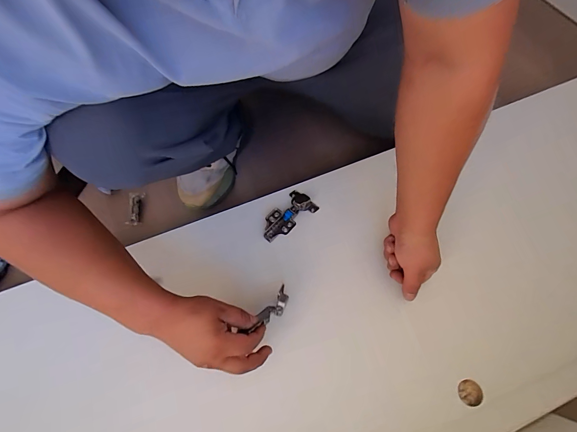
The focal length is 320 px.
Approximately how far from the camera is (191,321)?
1.334 ft

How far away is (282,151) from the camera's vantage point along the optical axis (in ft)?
2.613

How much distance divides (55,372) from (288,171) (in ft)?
2.039

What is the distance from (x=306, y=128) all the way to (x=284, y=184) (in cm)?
14.9

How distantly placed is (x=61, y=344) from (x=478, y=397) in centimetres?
72.7

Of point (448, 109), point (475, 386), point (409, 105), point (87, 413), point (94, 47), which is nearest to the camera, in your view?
point (94, 47)

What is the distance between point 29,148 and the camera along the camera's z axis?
29.1 centimetres

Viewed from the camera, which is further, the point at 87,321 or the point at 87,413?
the point at 87,321

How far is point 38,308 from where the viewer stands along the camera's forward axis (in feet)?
2.032

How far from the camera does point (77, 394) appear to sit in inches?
23.12

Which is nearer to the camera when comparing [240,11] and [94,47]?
[94,47]

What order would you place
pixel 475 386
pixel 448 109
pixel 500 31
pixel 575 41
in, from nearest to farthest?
pixel 500 31 → pixel 448 109 → pixel 475 386 → pixel 575 41

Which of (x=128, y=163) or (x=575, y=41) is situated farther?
(x=575, y=41)

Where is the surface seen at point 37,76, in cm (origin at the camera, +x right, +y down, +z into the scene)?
(-18.2, -10.1, 23.1)

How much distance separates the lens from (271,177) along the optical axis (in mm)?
793

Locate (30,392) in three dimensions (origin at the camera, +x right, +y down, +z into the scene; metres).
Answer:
(-0.447, 0.305, 0.551)

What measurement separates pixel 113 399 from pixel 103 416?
0.028 metres

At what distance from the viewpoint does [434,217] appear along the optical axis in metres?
0.438

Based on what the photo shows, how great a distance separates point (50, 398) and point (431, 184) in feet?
2.362

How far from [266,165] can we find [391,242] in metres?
0.399

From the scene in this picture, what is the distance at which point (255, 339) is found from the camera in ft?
1.413

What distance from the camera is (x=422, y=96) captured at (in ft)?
1.110

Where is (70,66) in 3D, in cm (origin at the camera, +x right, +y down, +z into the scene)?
(-15.8, -10.8, 23.1)
